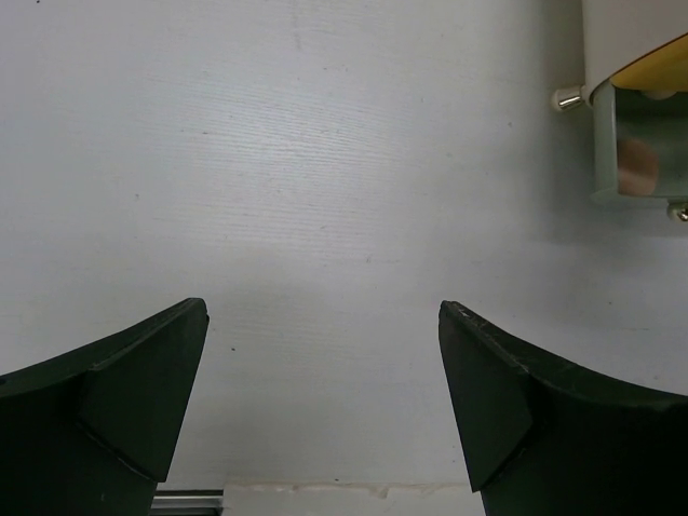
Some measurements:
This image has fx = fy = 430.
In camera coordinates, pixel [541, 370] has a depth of 85 mm.
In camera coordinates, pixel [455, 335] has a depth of 129 mm.
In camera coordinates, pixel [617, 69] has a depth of 312 mm.
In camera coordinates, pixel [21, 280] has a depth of 318 mm.
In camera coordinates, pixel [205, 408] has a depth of 347 mm.
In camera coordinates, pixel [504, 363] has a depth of 91 mm.
